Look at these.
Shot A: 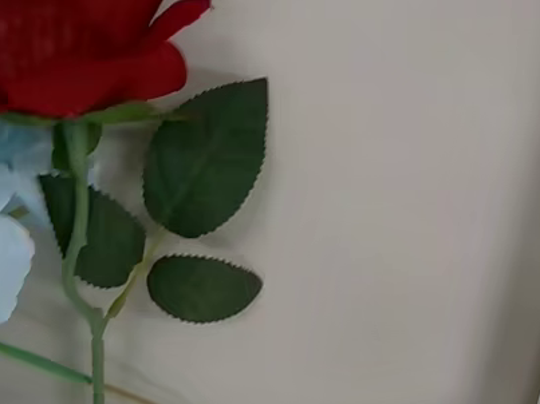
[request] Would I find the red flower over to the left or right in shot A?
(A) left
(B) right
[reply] (A) left
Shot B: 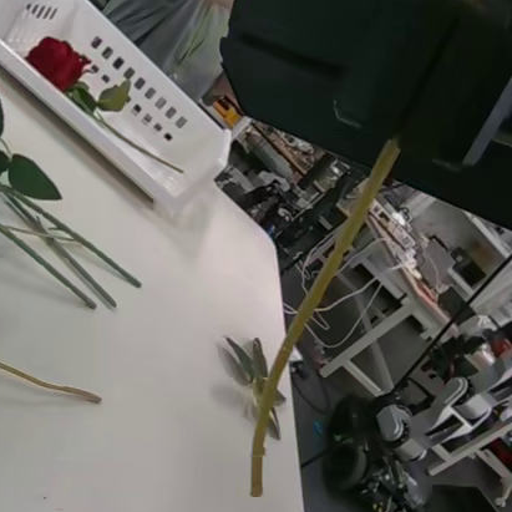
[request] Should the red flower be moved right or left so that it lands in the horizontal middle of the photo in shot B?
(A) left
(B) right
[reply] (B) right
